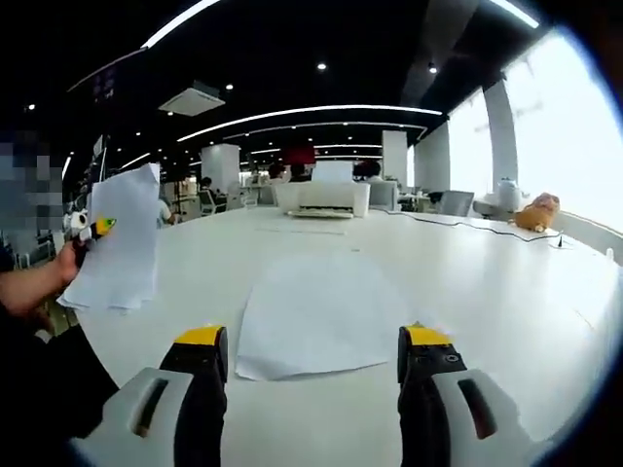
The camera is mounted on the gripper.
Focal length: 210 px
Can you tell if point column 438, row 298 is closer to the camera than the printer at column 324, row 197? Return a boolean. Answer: true
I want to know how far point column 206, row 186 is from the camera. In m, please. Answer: Depth: 3.557 m.
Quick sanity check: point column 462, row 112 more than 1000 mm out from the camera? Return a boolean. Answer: true
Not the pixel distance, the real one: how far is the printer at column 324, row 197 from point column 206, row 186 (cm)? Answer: I'd say 349.8 cm.
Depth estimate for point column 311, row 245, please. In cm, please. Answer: Maybe 46.8 cm.
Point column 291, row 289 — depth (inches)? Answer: Around 10.6 in.
